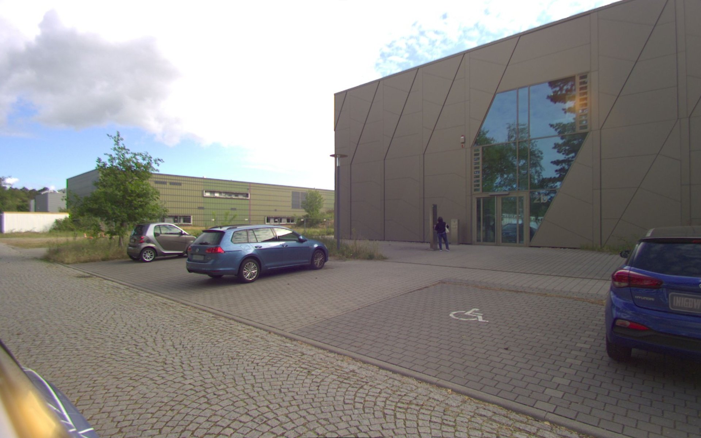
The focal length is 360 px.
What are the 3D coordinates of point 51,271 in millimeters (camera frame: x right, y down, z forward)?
(-10147, 1803, 12603)

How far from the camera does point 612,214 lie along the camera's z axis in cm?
1481

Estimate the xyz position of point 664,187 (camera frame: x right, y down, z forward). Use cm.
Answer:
(1203, -111, 1373)

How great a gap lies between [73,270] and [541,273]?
15.6m

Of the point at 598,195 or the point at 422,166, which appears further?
the point at 422,166

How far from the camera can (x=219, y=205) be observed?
77.0 meters

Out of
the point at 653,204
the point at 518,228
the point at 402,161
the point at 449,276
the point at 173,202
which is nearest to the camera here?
the point at 449,276

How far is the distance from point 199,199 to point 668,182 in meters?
73.1

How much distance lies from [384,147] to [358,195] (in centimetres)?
347

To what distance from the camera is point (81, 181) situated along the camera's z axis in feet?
223

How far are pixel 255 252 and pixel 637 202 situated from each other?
578 inches

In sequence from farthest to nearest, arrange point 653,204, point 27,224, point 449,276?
1. point 27,224
2. point 653,204
3. point 449,276

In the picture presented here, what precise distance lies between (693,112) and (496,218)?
7.91 metres

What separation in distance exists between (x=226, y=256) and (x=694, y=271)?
840 centimetres

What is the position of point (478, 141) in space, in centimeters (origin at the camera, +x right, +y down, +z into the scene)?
(688, -381, 1872)

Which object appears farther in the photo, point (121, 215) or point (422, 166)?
point (422, 166)

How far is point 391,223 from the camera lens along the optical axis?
72.0 feet

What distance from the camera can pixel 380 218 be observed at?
22.5m

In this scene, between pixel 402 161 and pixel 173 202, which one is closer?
pixel 402 161

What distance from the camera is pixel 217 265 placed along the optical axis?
29.1ft

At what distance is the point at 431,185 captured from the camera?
20.2 meters

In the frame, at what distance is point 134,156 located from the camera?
1792 cm

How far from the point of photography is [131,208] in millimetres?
17934
